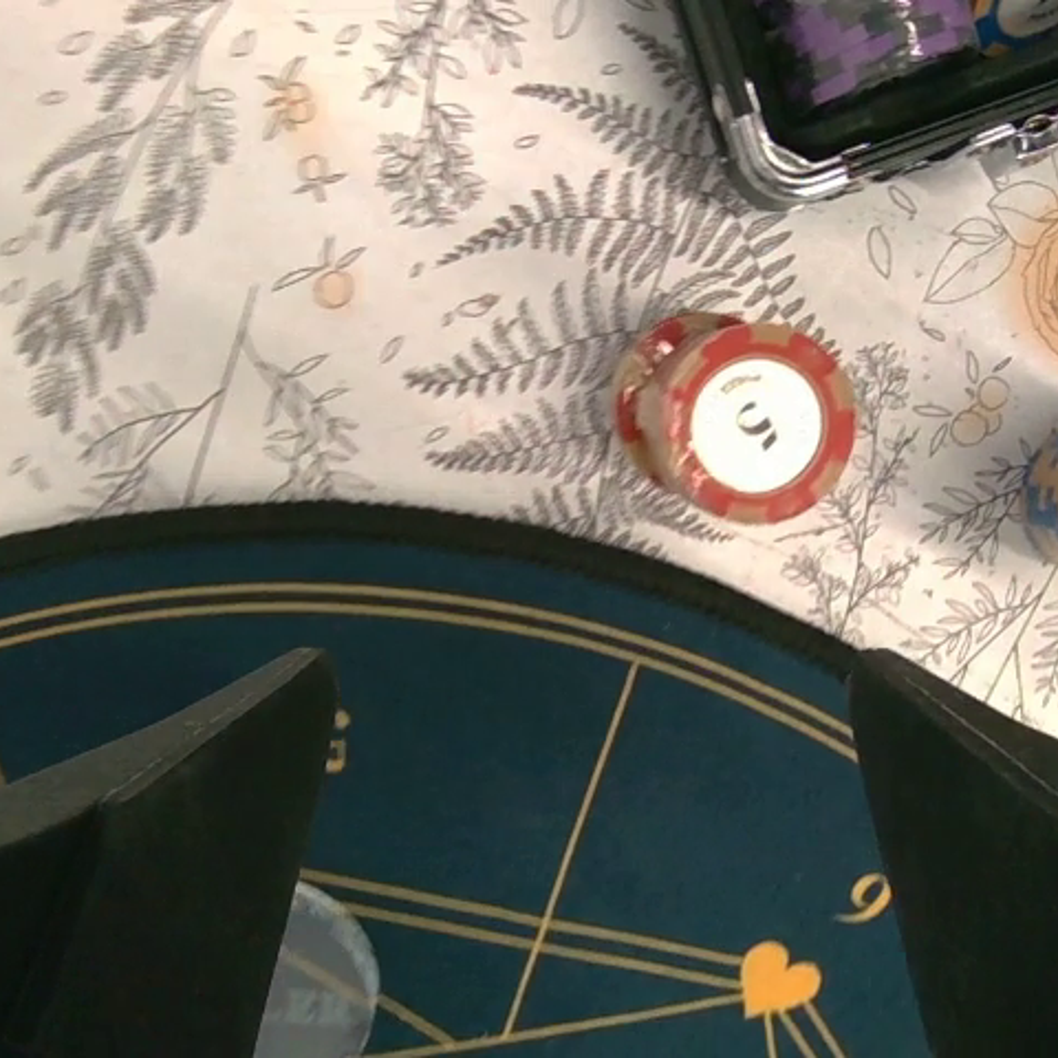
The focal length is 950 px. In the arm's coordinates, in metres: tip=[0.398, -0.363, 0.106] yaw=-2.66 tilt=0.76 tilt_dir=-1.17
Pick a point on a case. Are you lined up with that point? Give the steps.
Case: at (992, 100)
Spot straight below the gripper: (575, 573)
Gap right in the image ~ 0.084 m
Gap up in the image ~ 0.102 m
Image right, in the arm's axes = (cos(yaw), sin(yaw)) = (cos(-2.66), sin(-2.66)) = (-0.886, -0.463)
Image up, in the arm's axes = (-sin(yaw), cos(yaw)) = (0.463, -0.886)
Move = gap right * image right + gap up * image up = 0.084 * (-0.886, -0.463) + 0.102 * (0.463, -0.886) = (-0.027, -0.129) m
Goal = tip + move = (0.398, -0.363) + (-0.027, -0.129) = (0.371, -0.492) m
Length of the move = sqrt((-0.027)**2 + (-0.129)**2) = 0.132 m
Lined up (within 0.02 m)? 0.132 >= 0.02, so no
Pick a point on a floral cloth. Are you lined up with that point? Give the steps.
Floral cloth: at (128, 254)
Spot straight below the gripper: (575, 573)
Gap right in the image ~ -0.104 m
Gap up in the image ~ 0.076 m
Image right, in the arm's axes = (cos(yaw), sin(yaw)) = (cos(-2.66), sin(-2.66)) = (-0.886, -0.463)
Image up, in the arm's axes = (-sin(yaw), cos(yaw)) = (0.463, -0.886)
Move = gap right * image right + gap up * image up = -0.104 * (-0.886, -0.463) + 0.076 * (0.463, -0.886) = (0.127, -0.019) m
Goal = tip + move = (0.398, -0.363) + (0.127, -0.019) = (0.525, -0.382) m
Length of the move = sqrt(0.127**2 + (-0.019)**2) = 0.128 m
Lined up (within 0.02 m)? 0.128 >= 0.02, so no
